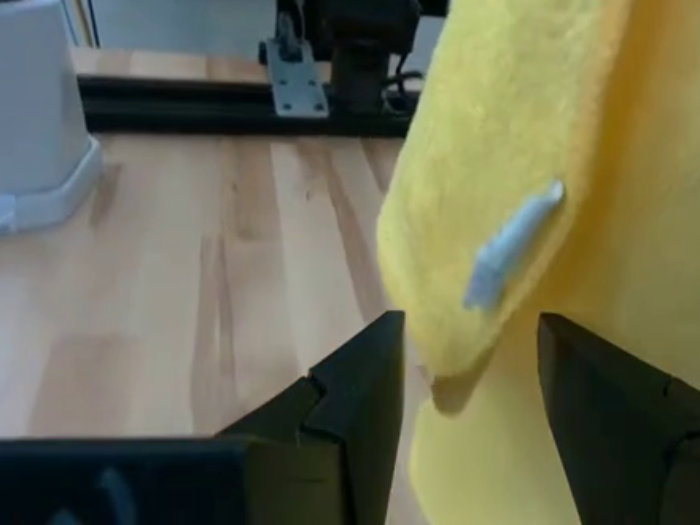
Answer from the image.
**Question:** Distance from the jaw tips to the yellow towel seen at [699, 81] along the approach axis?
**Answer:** 6 millimeters

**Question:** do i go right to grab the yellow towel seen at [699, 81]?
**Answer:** yep

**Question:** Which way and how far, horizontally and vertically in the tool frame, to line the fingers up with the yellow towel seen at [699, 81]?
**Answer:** 42 millimeters to the right / 51 millimeters up

